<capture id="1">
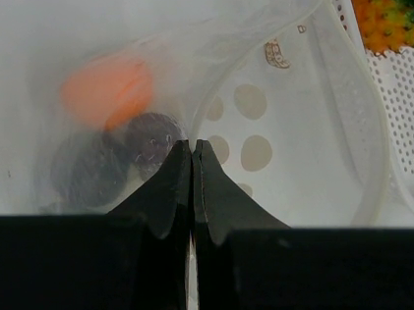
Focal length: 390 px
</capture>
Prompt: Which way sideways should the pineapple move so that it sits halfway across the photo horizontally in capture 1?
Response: left

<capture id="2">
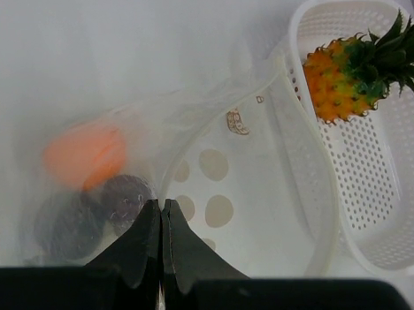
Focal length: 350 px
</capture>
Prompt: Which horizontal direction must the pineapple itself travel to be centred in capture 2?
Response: left

